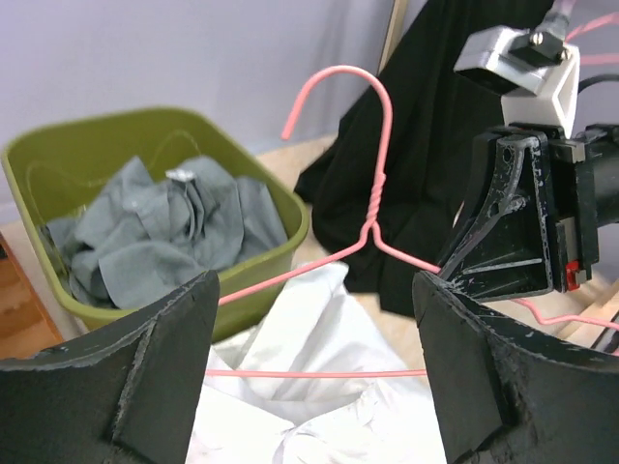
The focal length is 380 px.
the point at x=33, y=121 depth value: 58.5 centimeters
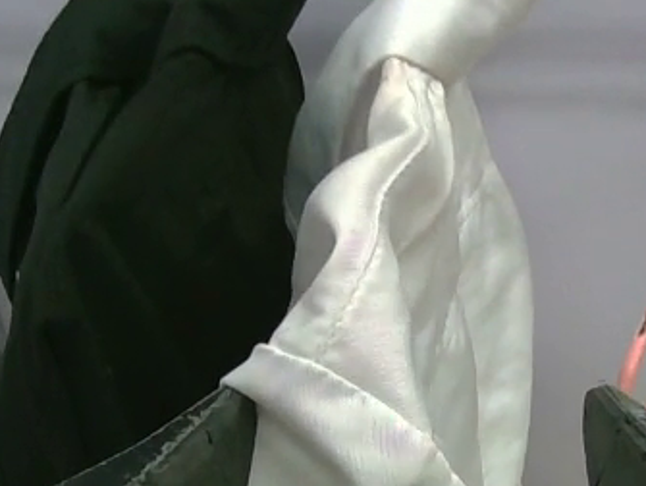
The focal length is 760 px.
the point at x=33, y=78 depth value: 29.0 centimeters
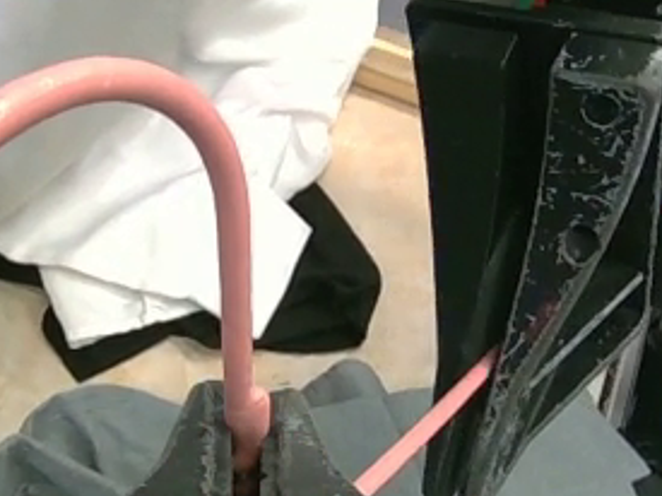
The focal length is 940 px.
the point at x=542, y=160 depth value: 22.5 centimeters
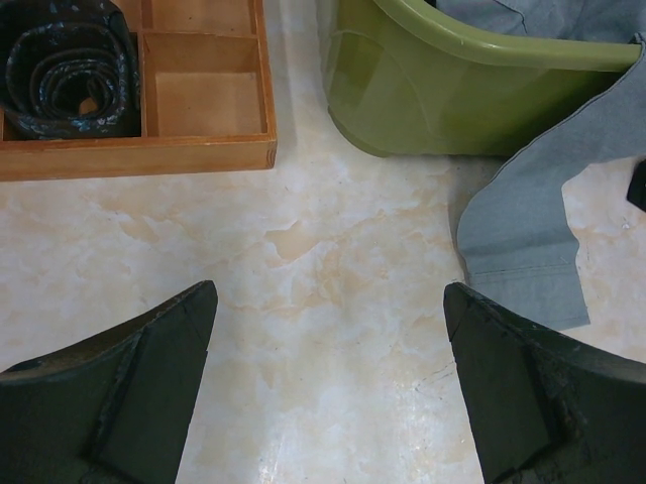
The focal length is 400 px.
the point at x=58, y=182 depth value: 28.8 centimeters
